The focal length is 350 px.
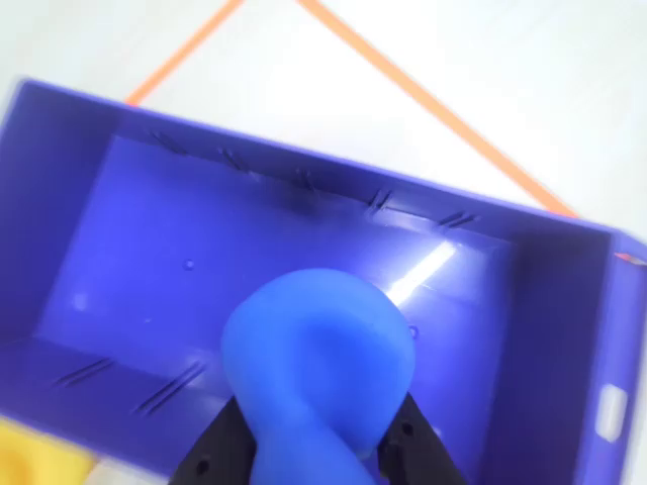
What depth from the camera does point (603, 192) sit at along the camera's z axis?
195mm
